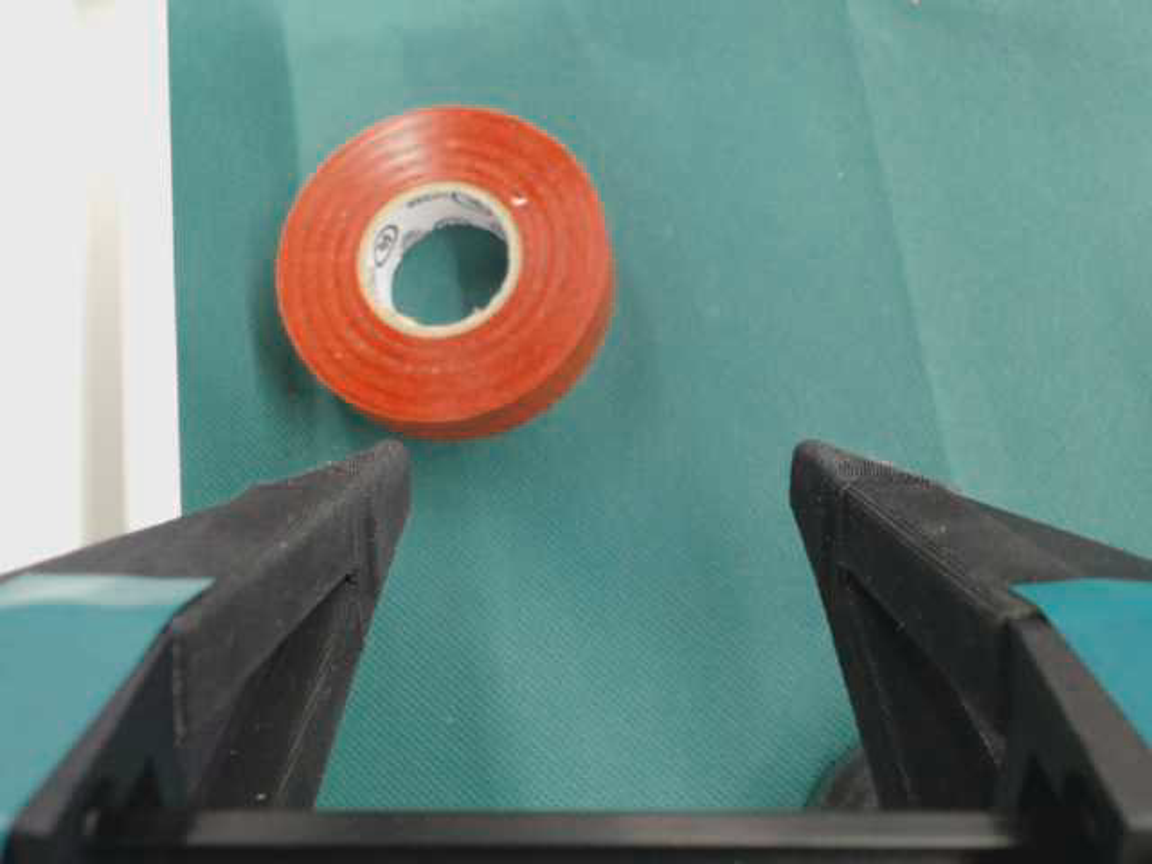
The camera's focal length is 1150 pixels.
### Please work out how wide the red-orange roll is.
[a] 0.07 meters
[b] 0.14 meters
a

